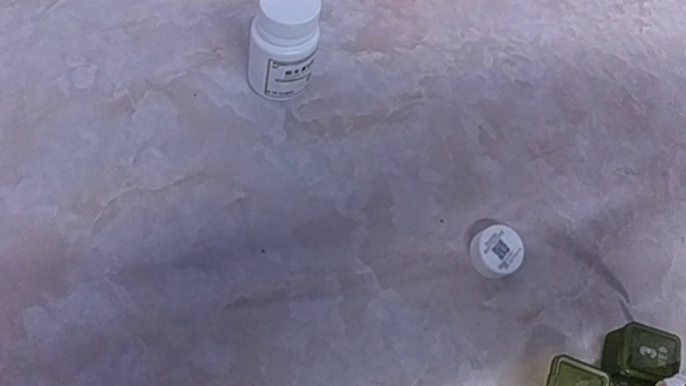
The round white cap at pixel (495, 249): how wide? 2.8 cm
Can you tell how far the small white bottle at pixel (286, 21) is from the camera? 20.5 cm
Tell me the distance between the round white cap at pixel (495, 249) and the small white bottle at pixel (286, 21). 14.6 cm
